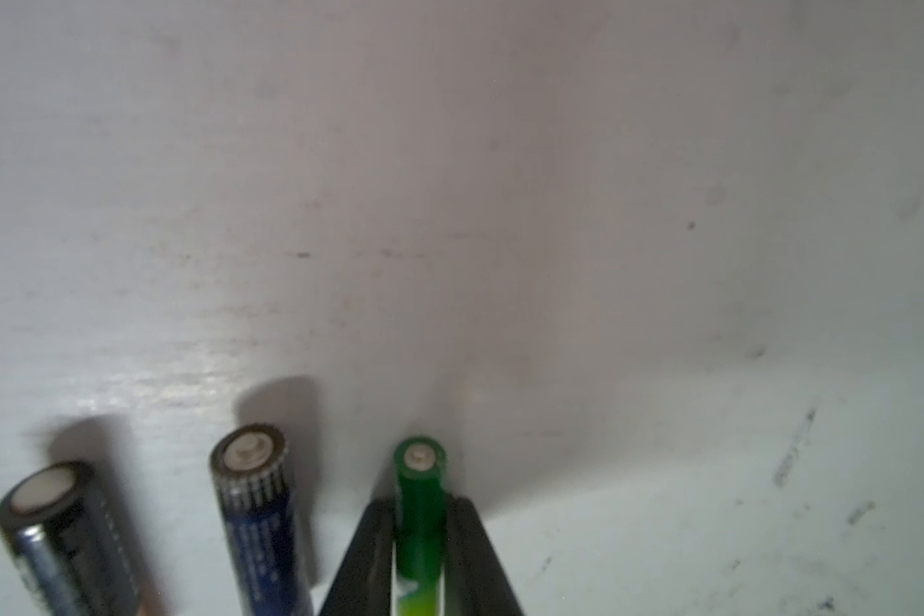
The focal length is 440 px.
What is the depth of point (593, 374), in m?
0.086
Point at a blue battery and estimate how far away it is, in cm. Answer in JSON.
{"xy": [261, 540], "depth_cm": 7.6}
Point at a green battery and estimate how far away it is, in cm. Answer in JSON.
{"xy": [421, 553], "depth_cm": 8.6}
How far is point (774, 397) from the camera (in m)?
0.092
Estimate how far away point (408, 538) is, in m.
0.085
